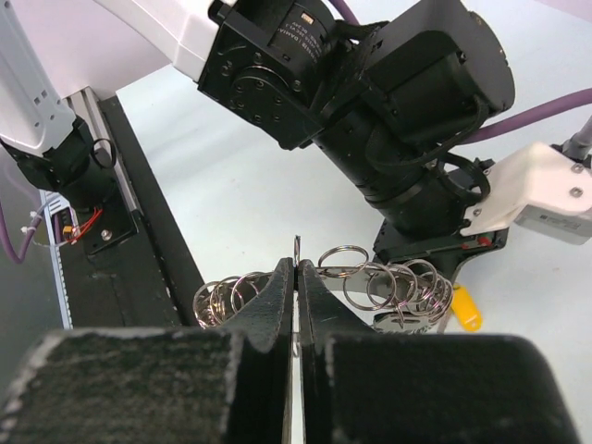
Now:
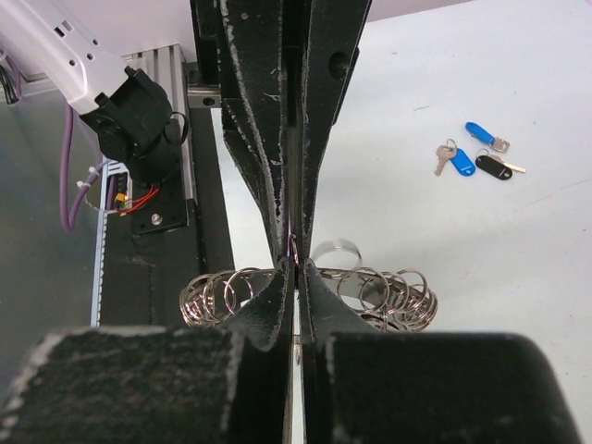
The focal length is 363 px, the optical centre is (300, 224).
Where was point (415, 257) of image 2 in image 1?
[346, 197]
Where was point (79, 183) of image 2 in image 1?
[23, 229]
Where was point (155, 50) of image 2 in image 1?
[68, 97]
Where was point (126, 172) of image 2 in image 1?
[67, 206]
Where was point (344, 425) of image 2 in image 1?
on the gripper
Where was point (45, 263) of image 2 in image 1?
[7, 308]
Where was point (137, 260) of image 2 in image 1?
[97, 276]
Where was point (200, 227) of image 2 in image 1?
[150, 231]
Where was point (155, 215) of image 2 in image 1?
[104, 232]
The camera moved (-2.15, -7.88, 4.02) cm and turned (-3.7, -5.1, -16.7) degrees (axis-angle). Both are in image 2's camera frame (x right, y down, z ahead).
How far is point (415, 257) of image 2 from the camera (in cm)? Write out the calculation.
In image 1: (346, 197)
Lens distortion: small
Corrected for the turn = (346, 197) rotated by (3.7, 5.1, 16.7) degrees = (389, 192)
Parallax in y = 192 - 257 = -65 px
Pixels from centre = 192 - 224 = -32 px
Depth = (focal length * move down - pixels from centre * move ahead) / parallax = (363 * (-7.88) - (-32) * 4.02) / (-65) = (-2860.44 - (-128.64)) / (-65) = -2731.8 / (-65) = 42.0 cm
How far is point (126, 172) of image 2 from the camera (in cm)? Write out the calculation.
In image 1: (67, 206)
Lens distortion: small
Corrected for the turn = (67, 206) rotated by (3.7, 5.1, 16.7) degrees = (125, 125)
Parallax in y = 125 - 172 = -47 px
Pixels from centre = 125 - 224 = -99 px
Depth = (focal length * move down - pixels from centre * move ahead) / parallax = (363 * (-7.88) - (-99) * 4.02) / (-47) = (-2860.44 - (-397.98)) / (-47) = -2462.46 / (-47) = 52.4 cm
